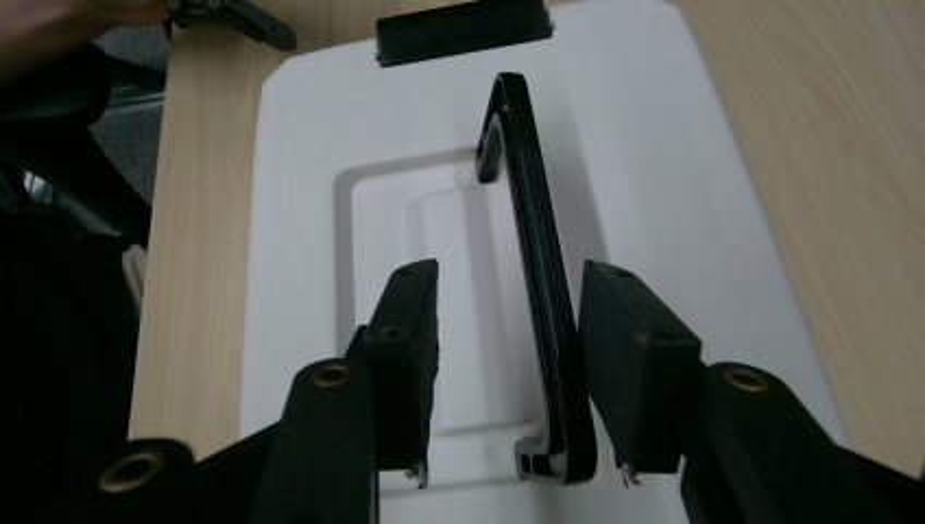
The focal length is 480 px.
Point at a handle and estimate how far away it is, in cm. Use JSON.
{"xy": [535, 284], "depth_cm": 10.0}
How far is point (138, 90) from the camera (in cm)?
125.9
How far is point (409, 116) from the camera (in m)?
0.181
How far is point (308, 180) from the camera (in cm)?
17.7
